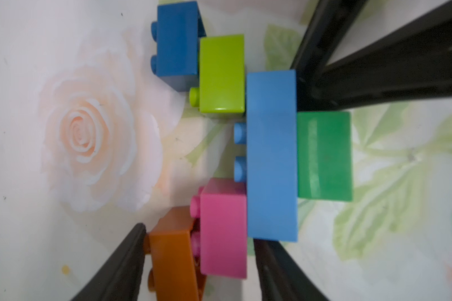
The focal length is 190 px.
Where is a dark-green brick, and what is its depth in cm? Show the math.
Position in the image: (323, 155)
Endpoints: (324, 112), (325, 199)
Apparent size = sqrt((325 - 324)^2 + (199 - 112)^2) = 87 px
Physical size ≈ 3.2 cm
Distance = focal length * physical size / apparent size = 190 * 3.2 / 87 = 7.0 cm
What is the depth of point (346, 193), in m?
0.073
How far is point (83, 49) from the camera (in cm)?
13.6
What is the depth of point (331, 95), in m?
0.076
